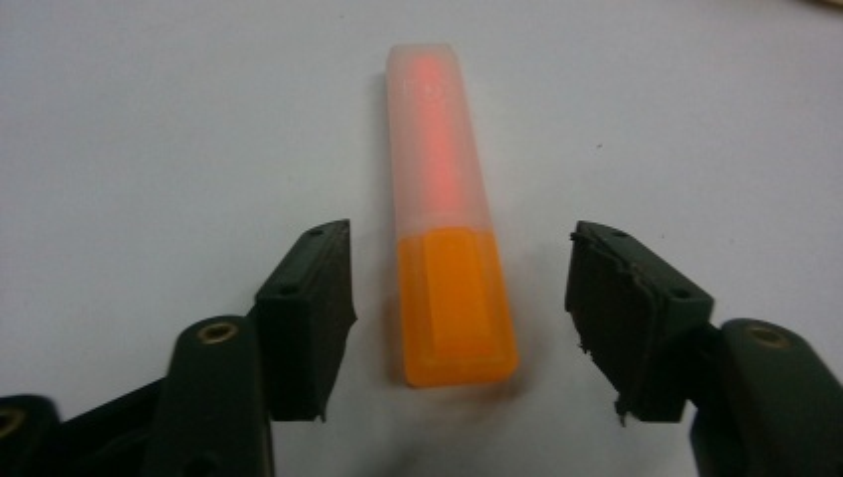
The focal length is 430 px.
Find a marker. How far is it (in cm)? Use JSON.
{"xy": [460, 352], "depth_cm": 9.7}
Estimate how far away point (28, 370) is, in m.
0.108
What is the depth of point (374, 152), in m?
0.145
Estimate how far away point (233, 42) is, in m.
0.172
